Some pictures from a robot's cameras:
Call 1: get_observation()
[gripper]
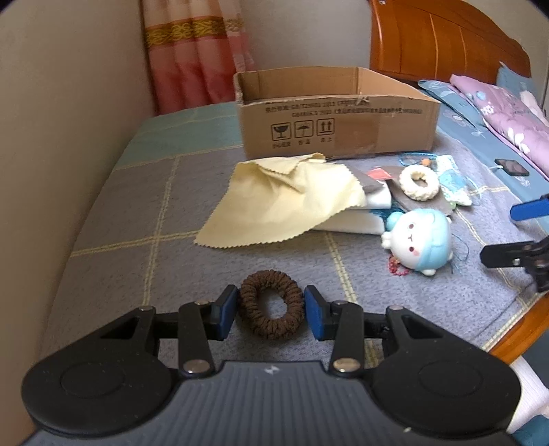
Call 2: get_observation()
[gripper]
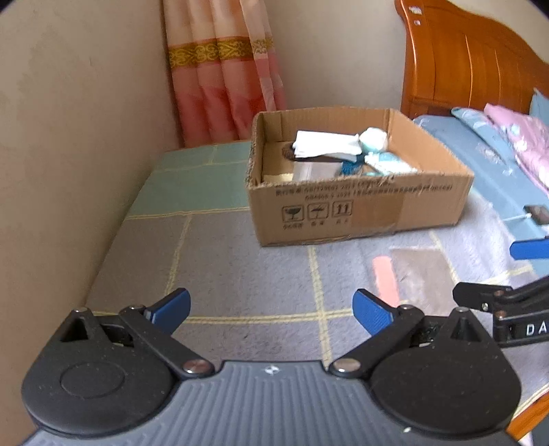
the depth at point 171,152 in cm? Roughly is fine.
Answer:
The depth at point 171,152 is 47 cm.
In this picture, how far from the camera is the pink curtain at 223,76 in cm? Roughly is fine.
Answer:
Relative to the camera, the pink curtain at 223,76 sits at a depth of 60 cm.
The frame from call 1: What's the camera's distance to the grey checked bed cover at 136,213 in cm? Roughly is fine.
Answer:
From the lens, the grey checked bed cover at 136,213 is about 24 cm away.
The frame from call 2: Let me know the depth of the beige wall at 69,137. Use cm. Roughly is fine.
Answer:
Measured from the camera, the beige wall at 69,137 is 22 cm away.
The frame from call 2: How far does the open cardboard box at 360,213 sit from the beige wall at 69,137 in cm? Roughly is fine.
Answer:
The distance separating the beige wall at 69,137 and the open cardboard box at 360,213 is roughly 34 cm.
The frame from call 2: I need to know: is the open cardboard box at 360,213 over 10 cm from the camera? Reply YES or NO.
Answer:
YES
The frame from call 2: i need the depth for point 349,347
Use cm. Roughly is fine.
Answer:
The camera sees point 349,347 at a depth of 18 cm.
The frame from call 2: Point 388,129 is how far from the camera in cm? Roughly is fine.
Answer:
Point 388,129 lies at roughly 42 cm from the camera.
